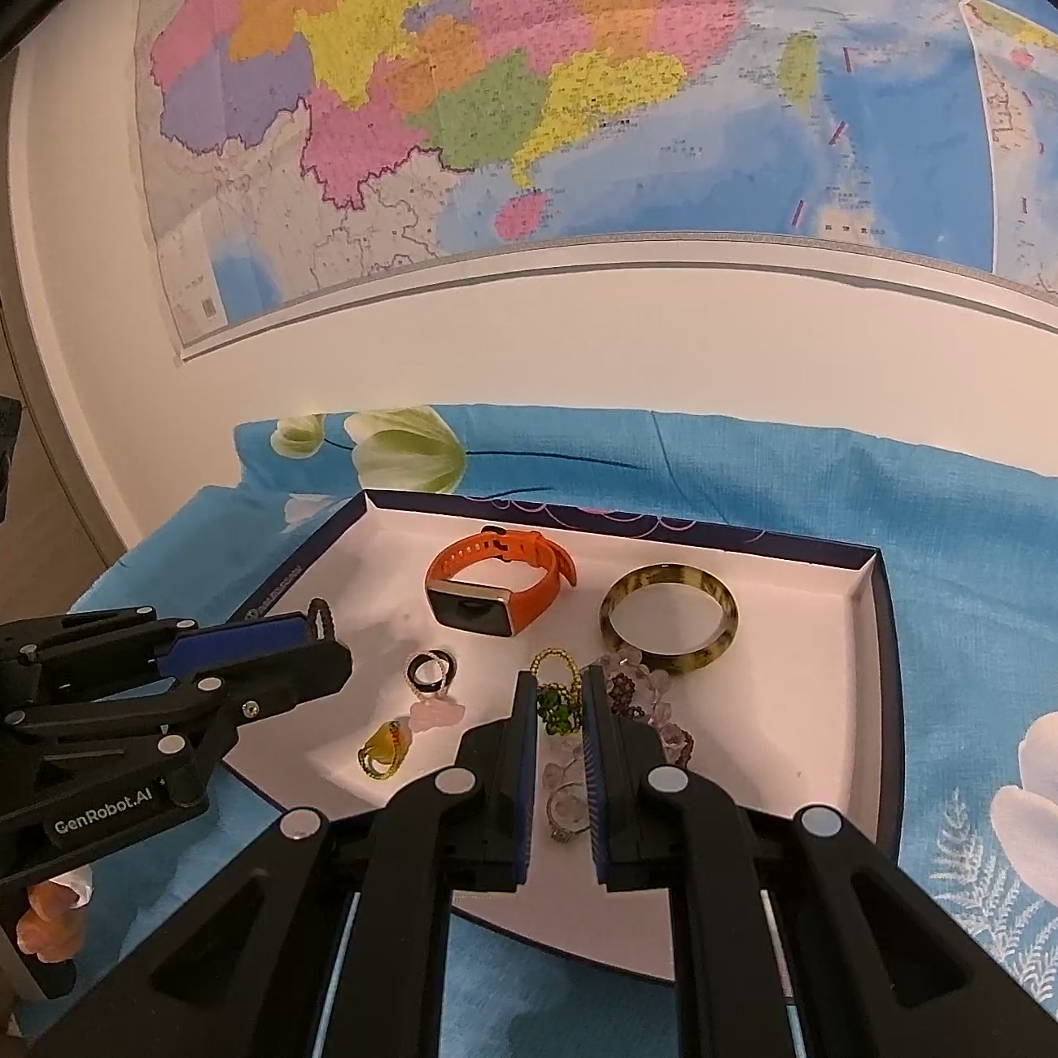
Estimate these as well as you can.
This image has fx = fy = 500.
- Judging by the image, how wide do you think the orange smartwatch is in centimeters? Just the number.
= 6.7
